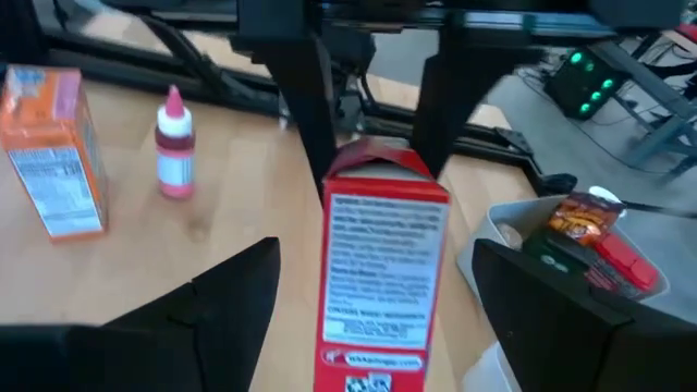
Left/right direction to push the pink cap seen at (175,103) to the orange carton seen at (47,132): left.
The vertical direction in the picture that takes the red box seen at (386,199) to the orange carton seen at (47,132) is up.
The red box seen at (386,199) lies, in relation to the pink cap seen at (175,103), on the right side of it in the image.
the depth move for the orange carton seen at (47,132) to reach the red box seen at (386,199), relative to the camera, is closer
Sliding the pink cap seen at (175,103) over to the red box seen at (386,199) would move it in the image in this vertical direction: down.
